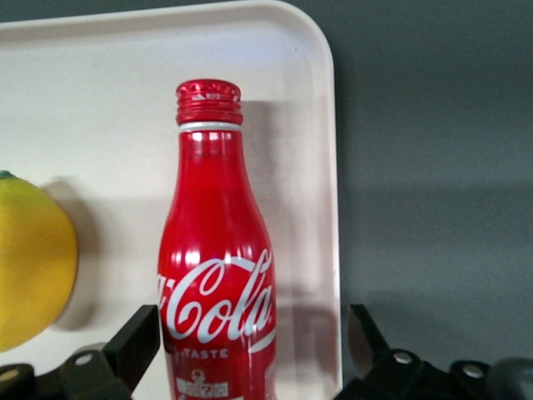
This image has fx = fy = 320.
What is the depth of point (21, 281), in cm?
14.4
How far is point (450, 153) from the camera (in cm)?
16.7
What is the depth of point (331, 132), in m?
0.162
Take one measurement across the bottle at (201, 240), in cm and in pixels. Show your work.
Physical size ≈ 4.5 cm
Edges: (160, 242), (269, 238)
Size in the image = √((269 - 160)² + (242 - 238)²) = 109 px
